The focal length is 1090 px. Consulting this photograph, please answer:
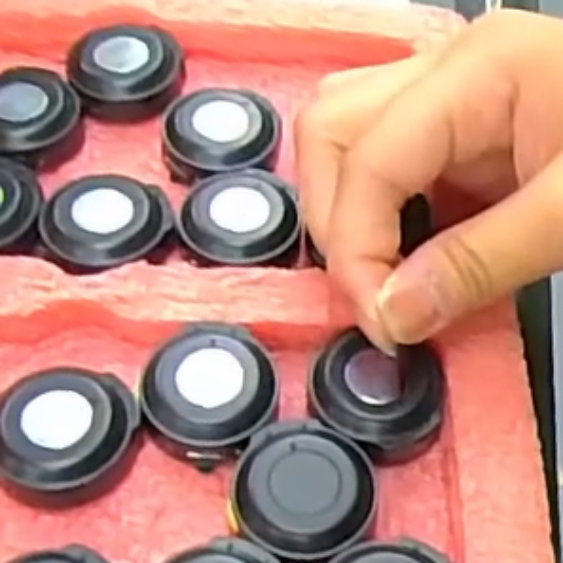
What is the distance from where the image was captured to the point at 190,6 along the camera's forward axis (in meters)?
0.306

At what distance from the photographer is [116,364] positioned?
0.248 m

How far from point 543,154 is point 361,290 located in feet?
0.150

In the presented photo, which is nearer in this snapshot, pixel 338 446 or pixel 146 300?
pixel 338 446

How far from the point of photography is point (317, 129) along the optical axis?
0.234 m

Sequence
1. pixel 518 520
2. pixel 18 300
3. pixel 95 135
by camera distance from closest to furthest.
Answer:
pixel 518 520, pixel 18 300, pixel 95 135

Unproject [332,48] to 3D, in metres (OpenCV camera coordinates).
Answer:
(0.014, -0.065, 0.307)

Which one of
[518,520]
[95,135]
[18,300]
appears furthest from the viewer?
[95,135]

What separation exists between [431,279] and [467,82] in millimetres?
40

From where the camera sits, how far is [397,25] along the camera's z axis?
1.001ft

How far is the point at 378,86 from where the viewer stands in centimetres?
23.6

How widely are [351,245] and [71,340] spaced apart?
0.073 m

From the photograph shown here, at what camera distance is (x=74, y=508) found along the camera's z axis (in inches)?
8.91

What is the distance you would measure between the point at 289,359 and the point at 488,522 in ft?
0.203

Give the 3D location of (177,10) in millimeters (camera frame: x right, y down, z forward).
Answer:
(-29, -75, 306)

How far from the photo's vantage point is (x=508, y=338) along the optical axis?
0.787 ft

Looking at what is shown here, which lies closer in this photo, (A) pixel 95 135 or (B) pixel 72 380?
(B) pixel 72 380

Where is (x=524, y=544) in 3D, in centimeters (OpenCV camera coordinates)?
(4.7, 5.1, 20.9)

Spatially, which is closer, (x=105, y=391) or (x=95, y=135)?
(x=105, y=391)

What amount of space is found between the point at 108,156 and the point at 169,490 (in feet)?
0.325

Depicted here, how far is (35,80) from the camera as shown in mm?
289

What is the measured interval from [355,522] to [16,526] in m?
0.069

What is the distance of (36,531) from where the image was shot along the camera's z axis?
22.4 centimetres
